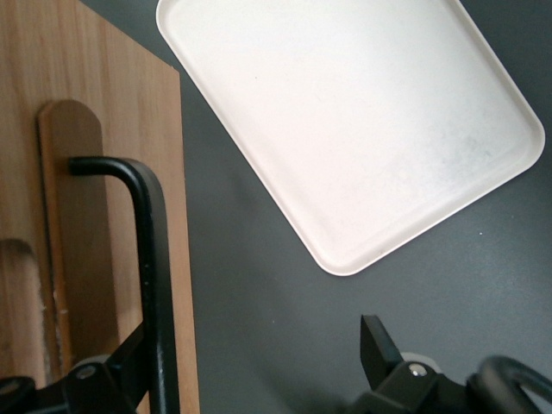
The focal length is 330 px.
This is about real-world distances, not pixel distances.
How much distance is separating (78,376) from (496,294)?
1.328 feet

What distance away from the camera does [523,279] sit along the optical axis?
35.9cm

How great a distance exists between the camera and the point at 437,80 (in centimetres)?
34.6

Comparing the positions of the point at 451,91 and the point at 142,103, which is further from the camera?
the point at 451,91

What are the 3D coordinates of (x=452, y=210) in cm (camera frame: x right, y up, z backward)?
(18.8, -0.4, -36.0)

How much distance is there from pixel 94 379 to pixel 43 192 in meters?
0.068

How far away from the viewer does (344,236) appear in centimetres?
38.2

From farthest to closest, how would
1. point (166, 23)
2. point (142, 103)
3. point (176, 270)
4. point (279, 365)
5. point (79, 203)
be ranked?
1. point (279, 365)
2. point (166, 23)
3. point (176, 270)
4. point (142, 103)
5. point (79, 203)

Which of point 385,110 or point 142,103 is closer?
point 142,103

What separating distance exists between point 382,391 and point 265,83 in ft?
1.139

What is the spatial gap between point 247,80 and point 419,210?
24.1 cm

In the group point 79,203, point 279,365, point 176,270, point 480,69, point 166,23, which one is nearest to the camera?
point 79,203

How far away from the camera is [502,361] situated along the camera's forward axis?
37.3 cm

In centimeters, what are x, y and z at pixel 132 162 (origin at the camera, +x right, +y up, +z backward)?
(-5.5, 1.7, -12.4)

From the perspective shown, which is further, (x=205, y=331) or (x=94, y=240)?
(x=205, y=331)

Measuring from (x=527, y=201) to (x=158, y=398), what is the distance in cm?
39.0

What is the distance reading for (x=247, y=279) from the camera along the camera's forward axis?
406mm

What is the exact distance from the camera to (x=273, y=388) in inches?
16.49

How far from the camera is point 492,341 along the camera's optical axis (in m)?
0.372

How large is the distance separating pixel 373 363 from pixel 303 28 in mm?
349

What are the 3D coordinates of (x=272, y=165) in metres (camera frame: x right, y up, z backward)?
(-0.008, 0.048, -0.383)

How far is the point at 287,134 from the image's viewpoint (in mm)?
376

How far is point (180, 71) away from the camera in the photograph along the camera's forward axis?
15.19 inches
